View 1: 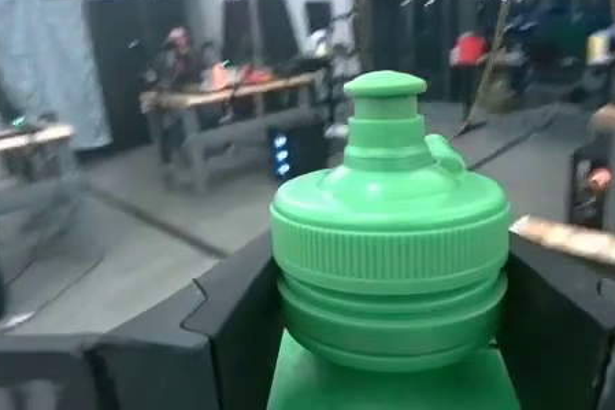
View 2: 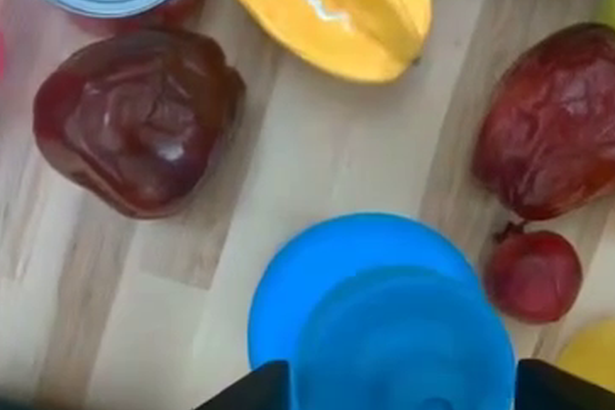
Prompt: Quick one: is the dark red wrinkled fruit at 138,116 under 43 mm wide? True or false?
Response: false

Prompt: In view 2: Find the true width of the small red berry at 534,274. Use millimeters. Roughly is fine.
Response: 46 mm

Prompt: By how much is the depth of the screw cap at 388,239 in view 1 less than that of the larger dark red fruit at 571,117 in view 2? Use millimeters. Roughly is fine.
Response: 161 mm

